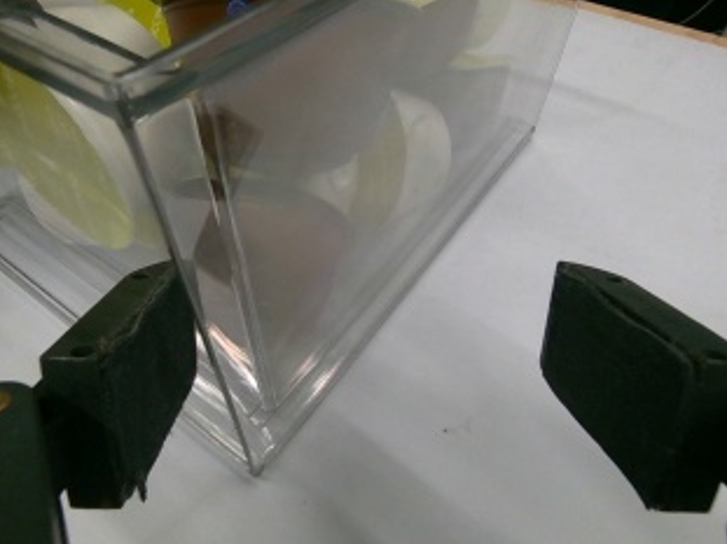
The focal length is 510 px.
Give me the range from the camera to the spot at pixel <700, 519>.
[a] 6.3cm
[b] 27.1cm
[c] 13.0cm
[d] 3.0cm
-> c
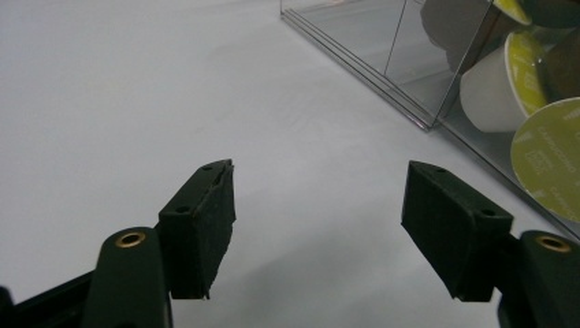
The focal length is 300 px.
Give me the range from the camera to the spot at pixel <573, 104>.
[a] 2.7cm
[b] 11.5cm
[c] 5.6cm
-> b
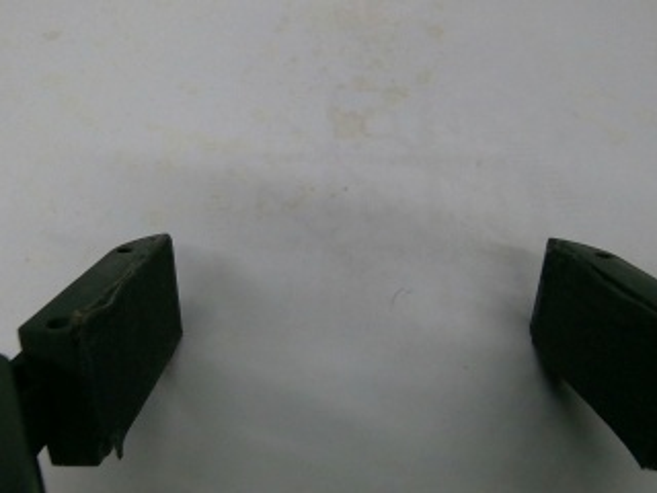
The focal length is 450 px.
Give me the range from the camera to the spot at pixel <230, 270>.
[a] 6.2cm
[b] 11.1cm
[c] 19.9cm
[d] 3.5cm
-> b
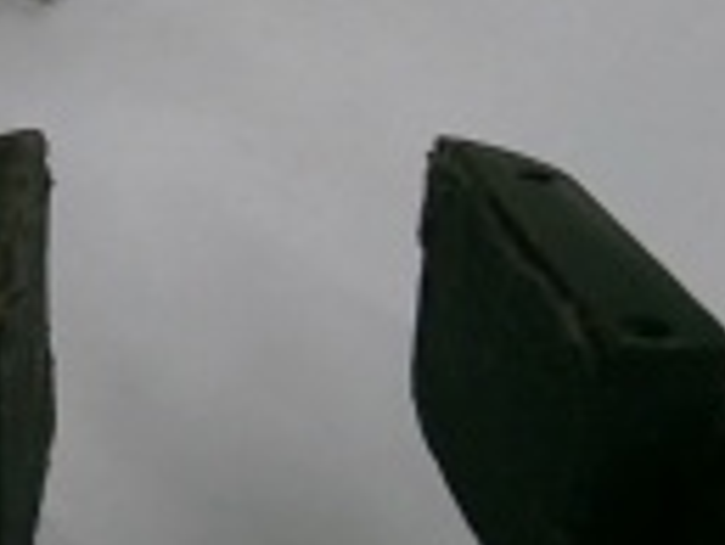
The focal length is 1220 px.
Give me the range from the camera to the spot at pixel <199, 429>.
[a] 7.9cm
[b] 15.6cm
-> b
